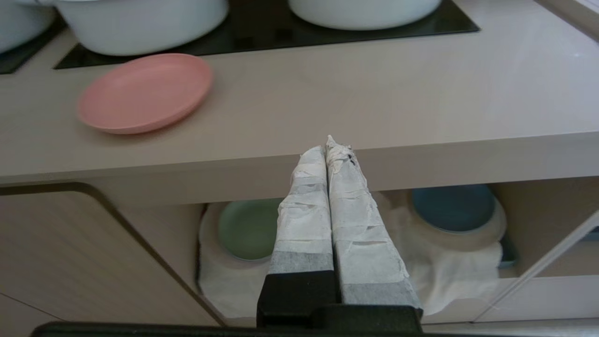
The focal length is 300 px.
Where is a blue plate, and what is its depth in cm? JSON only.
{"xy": [452, 208], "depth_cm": 74.1}
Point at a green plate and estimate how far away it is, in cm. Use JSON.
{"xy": [246, 230], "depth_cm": 76.2}
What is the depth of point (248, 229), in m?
0.764
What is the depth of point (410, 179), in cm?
39.3
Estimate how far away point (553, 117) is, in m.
0.363
